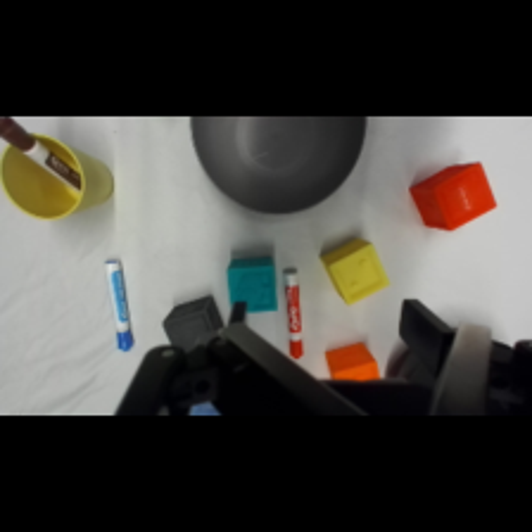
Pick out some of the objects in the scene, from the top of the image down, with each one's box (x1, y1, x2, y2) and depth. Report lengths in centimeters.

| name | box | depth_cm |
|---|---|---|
| dark gray bowl | [192, 116, 366, 214] | 35.1 |
| brown marker | [0, 116, 81, 192] | 23.7 |
| yellow cup | [0, 135, 114, 221] | 30.2 |
| red block | [411, 164, 496, 230] | 32.0 |
| yellow block | [321, 240, 390, 304] | 33.9 |
| blue block | [228, 259, 278, 314] | 33.9 |
| blue marker | [107, 261, 133, 352] | 37.0 |
| red marker | [285, 271, 304, 359] | 37.6 |
| black block | [164, 297, 223, 352] | 34.6 |
| orange block | [325, 344, 380, 382] | 38.5 |

